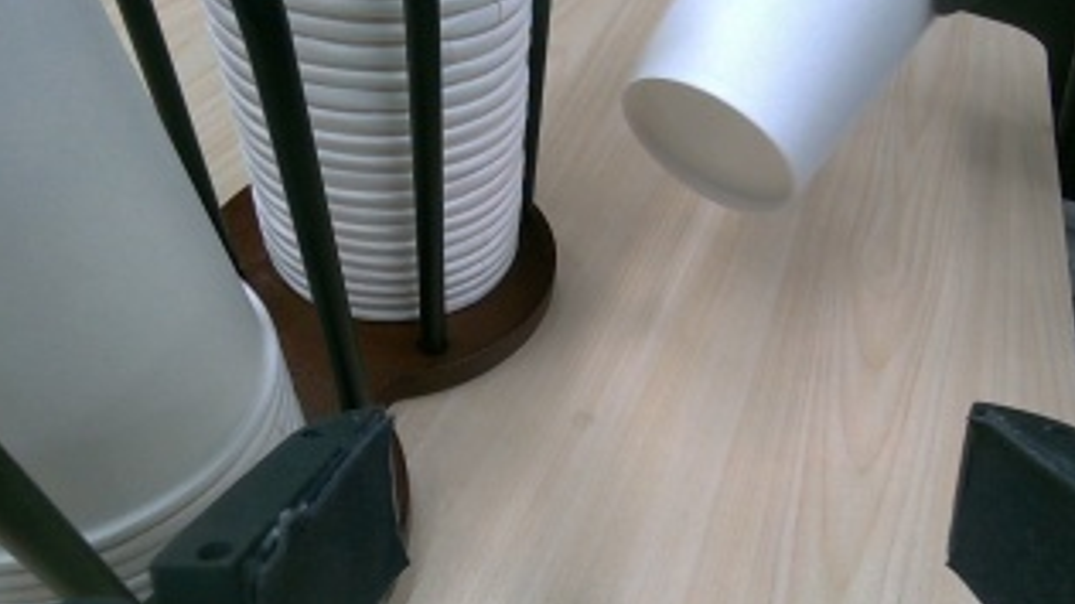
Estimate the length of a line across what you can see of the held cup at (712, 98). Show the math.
Physical size ≈ 6.3 cm
Opposite edges: (622, 98), (868, 98)
Size in the image = 868 − 622 = 246 px
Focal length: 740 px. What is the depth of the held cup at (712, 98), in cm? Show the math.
Depth = focal length × physical size ÷ size in the image = 740 × 6.3 ÷ 246 = 19.0 cm
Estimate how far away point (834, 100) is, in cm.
18.3
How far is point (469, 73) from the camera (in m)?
0.164
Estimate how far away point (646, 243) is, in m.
0.266
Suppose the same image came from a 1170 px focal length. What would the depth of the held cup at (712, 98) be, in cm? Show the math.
Depth = focal length × physical size ÷ size in the image = 1170 × 6.3 ÷ 246 = 30.0 cm
